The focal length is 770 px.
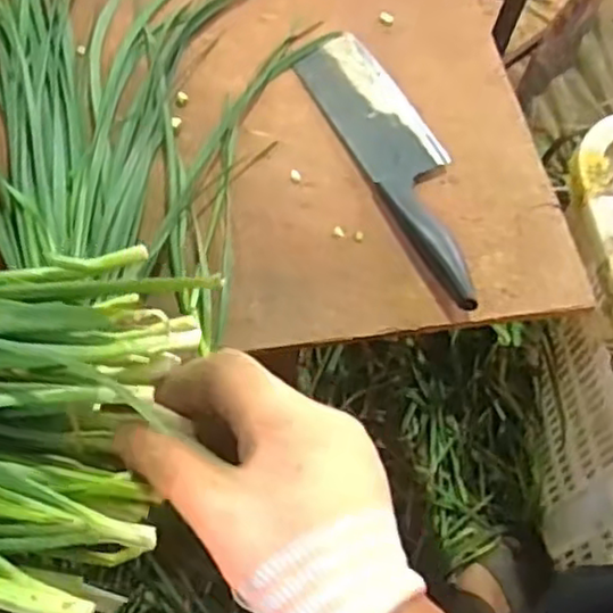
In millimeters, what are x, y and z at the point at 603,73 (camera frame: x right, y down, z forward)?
(366, -287, 1001)

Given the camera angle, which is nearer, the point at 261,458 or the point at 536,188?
the point at 261,458

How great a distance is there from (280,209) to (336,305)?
0.308 feet

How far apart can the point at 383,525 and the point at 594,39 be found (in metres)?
0.914

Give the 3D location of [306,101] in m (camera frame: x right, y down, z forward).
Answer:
(-0.001, -0.174, 0.675)

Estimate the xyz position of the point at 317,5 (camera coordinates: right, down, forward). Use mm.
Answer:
(10, -280, 740)

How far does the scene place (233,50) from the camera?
69.7 centimetres

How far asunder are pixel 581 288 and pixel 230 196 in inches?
11.21

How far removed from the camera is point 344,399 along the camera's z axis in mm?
948

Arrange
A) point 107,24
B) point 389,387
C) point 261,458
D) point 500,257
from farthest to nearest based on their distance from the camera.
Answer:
point 389,387 > point 107,24 > point 500,257 > point 261,458

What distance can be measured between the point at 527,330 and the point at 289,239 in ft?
1.288

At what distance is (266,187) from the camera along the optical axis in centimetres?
62.6

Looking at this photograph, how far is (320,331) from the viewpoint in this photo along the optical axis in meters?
0.577

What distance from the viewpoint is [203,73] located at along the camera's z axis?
67.7 centimetres

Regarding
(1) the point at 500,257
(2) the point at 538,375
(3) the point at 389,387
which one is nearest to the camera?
(1) the point at 500,257

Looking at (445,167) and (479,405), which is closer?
(445,167)

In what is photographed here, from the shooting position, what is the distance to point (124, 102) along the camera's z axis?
0.644 m

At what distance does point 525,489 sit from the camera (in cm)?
92.3

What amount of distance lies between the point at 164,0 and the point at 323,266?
1.013 ft

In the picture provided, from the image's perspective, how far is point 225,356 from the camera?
0.317m

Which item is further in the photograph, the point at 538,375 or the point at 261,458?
the point at 538,375

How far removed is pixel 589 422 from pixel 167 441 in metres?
0.591

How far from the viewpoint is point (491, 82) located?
700 mm
